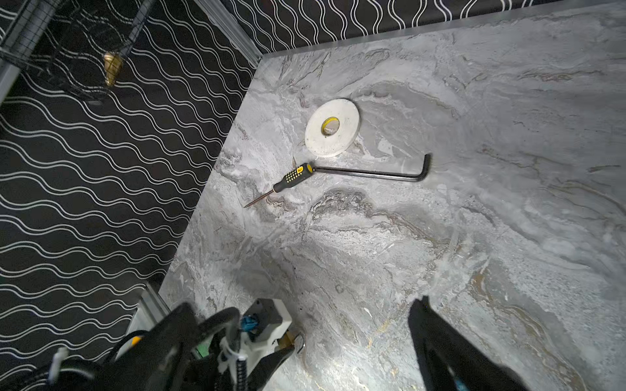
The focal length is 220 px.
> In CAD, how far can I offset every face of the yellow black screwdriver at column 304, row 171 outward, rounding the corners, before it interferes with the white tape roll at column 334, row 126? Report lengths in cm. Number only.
2.6
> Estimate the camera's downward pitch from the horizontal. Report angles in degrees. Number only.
55
